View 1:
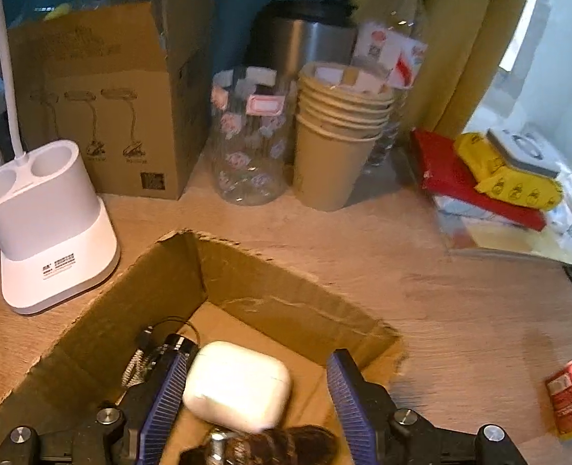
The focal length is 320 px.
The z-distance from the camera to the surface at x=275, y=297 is 0.163 meters.
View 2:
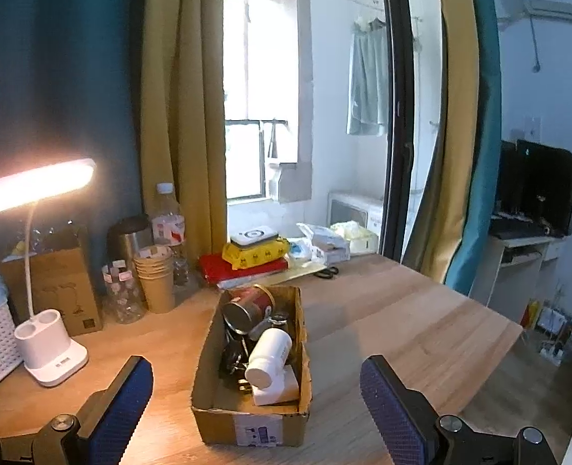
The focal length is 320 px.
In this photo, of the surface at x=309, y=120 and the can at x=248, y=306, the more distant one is the surface at x=309, y=120.
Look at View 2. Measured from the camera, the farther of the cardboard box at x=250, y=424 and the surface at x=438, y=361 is the surface at x=438, y=361.
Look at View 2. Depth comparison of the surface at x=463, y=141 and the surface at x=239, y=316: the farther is the surface at x=463, y=141.
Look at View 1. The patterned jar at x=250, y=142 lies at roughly 0.224 meters from the camera.
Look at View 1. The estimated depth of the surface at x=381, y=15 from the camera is 0.230 meters.
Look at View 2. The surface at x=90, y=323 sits 0.471 meters from the camera.
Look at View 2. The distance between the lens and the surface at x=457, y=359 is 0.423 meters.
